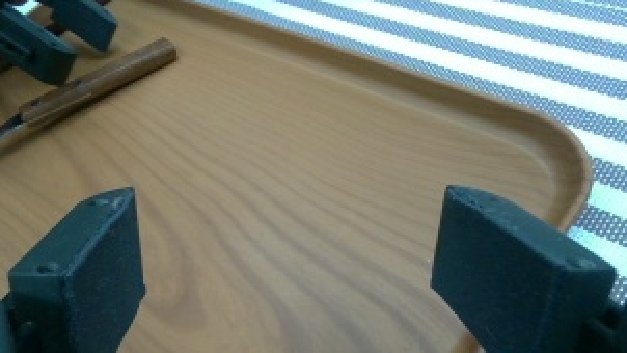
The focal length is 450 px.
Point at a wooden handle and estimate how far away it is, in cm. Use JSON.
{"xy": [154, 55], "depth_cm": 27.1}
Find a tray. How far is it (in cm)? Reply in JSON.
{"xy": [289, 148], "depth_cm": 21.5}
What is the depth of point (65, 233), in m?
0.084
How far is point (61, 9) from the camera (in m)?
0.283
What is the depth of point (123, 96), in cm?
27.1
